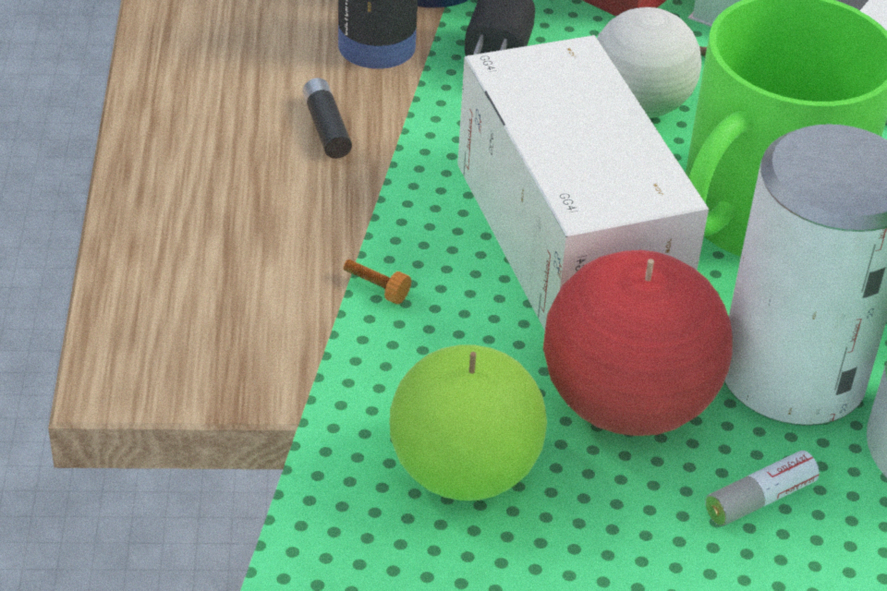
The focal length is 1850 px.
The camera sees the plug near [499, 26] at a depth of 97.0 centimetres.
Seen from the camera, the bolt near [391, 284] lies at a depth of 84.9 centimetres.
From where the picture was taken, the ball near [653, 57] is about 92.7 centimetres away.
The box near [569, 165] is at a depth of 82.8 centimetres.
